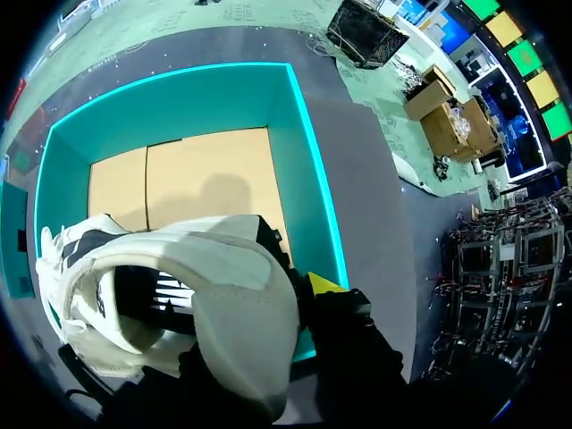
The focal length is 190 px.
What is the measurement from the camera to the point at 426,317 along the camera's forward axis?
1.256 meters

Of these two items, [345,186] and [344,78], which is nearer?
[345,186]

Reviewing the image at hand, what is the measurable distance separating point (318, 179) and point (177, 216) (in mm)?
208

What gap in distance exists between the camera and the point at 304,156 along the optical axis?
17.7 cm

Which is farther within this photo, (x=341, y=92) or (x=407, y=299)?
(x=341, y=92)

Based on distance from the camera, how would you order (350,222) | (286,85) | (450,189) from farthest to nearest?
(450,189), (350,222), (286,85)

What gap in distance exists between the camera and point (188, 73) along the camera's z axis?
5.78 inches

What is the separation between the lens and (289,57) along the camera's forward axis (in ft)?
4.462

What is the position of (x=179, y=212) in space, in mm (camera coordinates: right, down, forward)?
(-161, 10, 242)

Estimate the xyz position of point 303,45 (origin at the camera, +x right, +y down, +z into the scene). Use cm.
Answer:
(14.1, -169.5, 146.4)

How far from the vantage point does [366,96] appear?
150.2 cm

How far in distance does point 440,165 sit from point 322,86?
1.495 meters

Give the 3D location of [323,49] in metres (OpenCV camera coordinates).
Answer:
(0.370, -1.705, 1.526)

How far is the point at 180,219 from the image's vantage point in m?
0.242

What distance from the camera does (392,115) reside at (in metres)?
1.553

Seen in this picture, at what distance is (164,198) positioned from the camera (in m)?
0.238

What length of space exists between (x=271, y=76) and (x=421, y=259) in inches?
69.37

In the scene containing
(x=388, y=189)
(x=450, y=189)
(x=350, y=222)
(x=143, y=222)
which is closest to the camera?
(x=143, y=222)

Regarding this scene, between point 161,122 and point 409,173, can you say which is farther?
point 409,173

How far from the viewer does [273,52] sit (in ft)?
4.359

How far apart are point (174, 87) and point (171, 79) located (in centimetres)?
1.4

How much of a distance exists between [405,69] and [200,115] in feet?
10.889

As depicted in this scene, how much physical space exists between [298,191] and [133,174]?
264mm
